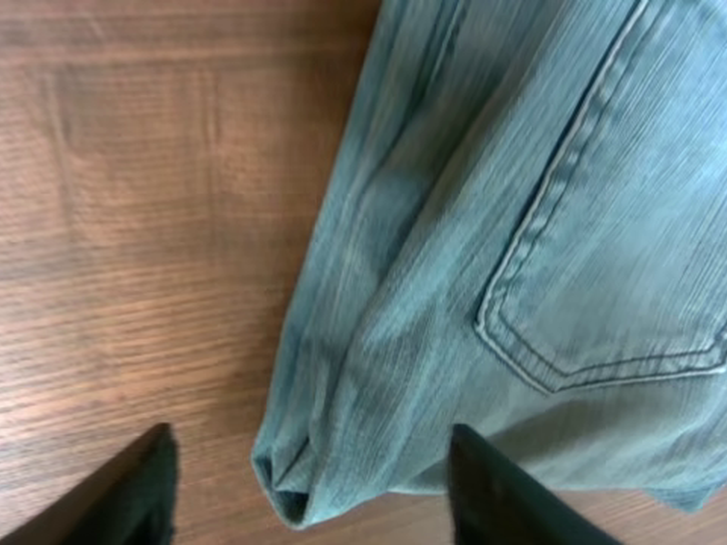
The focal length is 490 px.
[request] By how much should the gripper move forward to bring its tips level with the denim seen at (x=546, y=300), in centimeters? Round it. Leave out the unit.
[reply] 7
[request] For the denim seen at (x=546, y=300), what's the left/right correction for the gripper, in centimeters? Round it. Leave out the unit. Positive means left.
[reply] -7
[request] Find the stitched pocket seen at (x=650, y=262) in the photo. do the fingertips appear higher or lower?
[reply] lower
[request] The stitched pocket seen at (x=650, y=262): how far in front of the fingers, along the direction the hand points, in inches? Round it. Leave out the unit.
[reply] 3
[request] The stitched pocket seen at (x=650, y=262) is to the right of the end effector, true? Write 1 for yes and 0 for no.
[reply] 1
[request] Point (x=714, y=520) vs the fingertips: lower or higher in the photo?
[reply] lower
